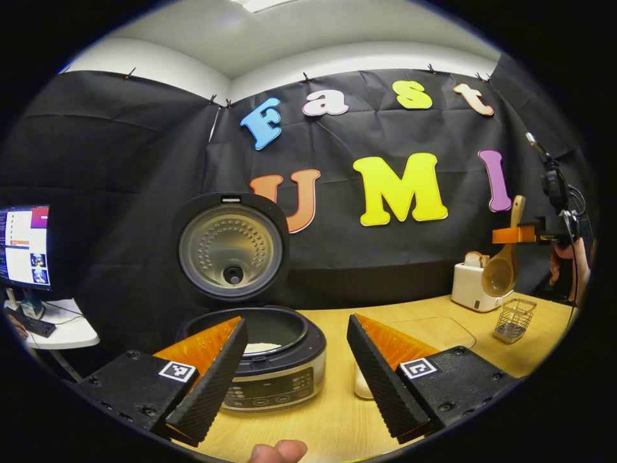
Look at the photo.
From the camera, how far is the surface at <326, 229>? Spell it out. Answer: Seventy-seven centimetres
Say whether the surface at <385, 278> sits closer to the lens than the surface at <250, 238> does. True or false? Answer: False
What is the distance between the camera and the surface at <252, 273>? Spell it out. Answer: Thirty-nine centimetres
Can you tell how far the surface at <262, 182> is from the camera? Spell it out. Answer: Eighty-eight centimetres
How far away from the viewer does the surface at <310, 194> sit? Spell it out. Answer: Eighty-one centimetres
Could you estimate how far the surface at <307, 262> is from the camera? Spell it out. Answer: Seventy-eight centimetres
